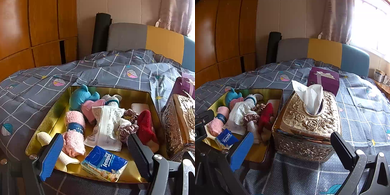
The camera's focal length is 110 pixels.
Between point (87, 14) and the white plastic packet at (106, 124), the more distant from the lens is point (87, 14).
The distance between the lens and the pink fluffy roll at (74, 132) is 8.7 inches.
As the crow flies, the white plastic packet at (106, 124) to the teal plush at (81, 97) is 4.6 inches.
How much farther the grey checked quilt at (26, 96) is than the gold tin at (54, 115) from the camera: 5.0 inches.
